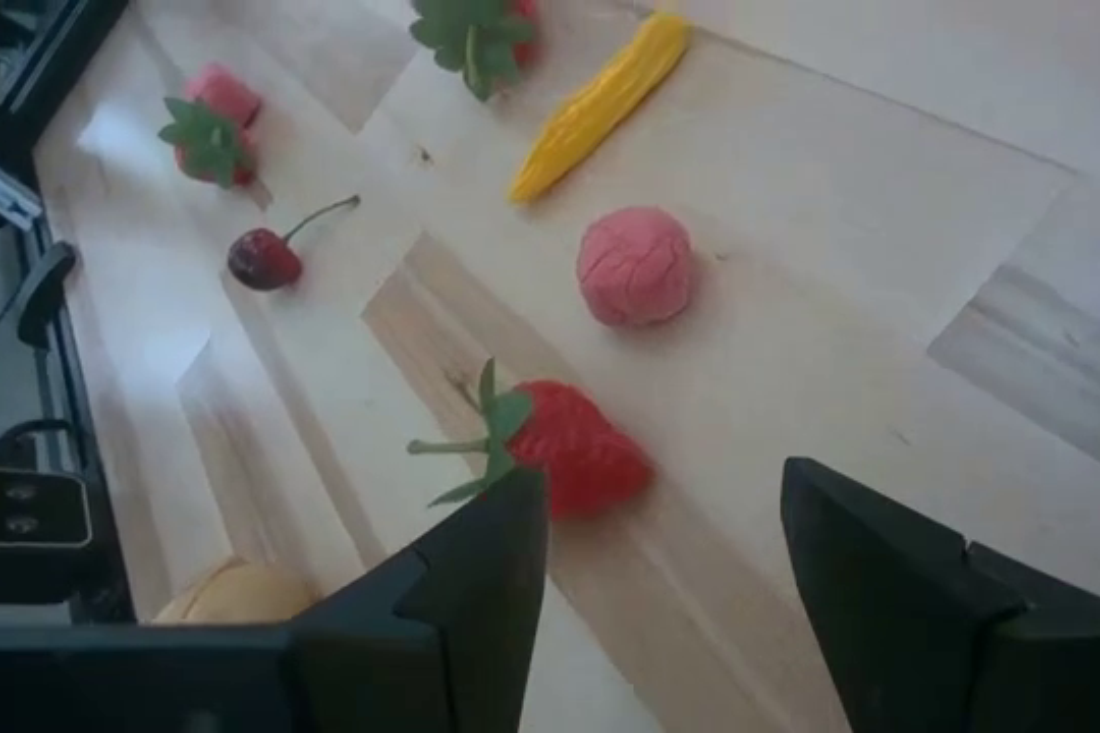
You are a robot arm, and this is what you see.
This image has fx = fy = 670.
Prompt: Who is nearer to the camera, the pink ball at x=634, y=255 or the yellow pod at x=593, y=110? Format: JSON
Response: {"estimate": "pink ball"}

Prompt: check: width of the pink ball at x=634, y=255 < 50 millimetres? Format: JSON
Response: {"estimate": true}

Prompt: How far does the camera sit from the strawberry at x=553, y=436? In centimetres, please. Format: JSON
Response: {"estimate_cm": 13.6}

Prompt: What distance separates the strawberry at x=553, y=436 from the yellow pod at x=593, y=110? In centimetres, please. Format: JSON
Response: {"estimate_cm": 9.9}

